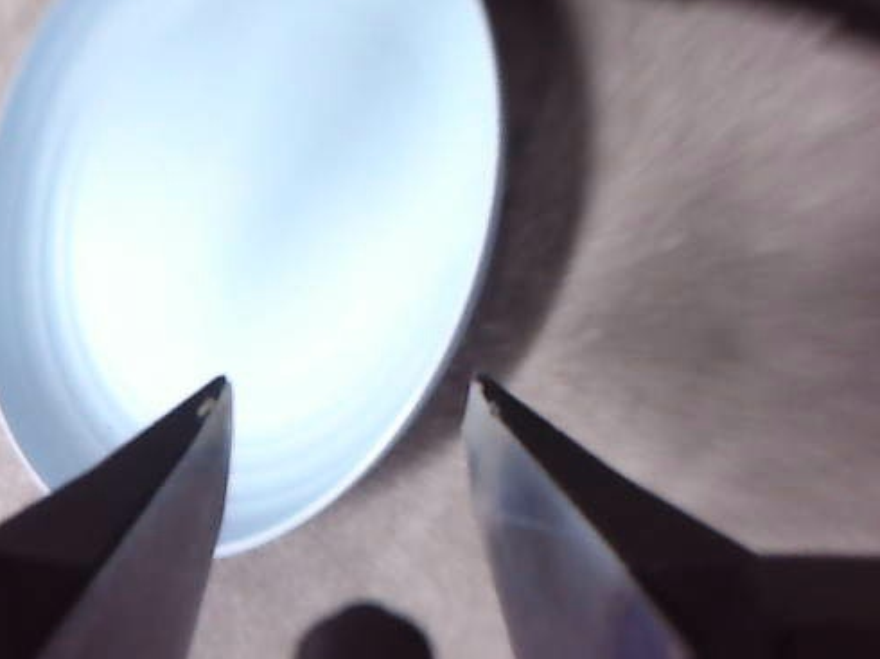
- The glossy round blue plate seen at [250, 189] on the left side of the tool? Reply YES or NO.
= YES
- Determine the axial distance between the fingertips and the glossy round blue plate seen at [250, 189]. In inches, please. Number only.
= 4.8
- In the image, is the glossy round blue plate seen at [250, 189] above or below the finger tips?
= above
